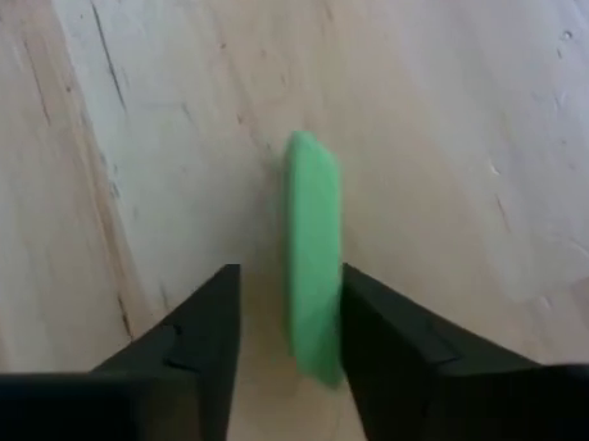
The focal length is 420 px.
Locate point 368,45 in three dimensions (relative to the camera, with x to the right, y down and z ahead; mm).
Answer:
(21, -49, 118)

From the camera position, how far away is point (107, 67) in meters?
0.119

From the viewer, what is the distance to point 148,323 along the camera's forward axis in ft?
0.366

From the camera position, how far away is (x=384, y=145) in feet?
0.380

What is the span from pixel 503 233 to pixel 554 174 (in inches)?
0.81

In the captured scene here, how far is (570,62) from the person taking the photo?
118 millimetres

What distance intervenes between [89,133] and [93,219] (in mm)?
25

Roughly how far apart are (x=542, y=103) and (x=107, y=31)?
0.125 meters

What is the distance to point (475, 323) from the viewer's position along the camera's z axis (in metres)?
0.111

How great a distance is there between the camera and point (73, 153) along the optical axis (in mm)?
116

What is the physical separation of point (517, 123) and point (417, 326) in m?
0.072

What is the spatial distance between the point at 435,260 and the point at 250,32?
8.2 cm

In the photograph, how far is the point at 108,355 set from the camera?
0.364 ft

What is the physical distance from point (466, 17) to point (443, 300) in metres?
0.078

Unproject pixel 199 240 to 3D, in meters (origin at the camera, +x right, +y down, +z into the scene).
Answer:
(-0.026, 0.005, 0.114)

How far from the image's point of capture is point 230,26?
0.119 metres

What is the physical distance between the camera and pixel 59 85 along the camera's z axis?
11.8cm

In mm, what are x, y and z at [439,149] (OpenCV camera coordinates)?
(38, -19, 116)
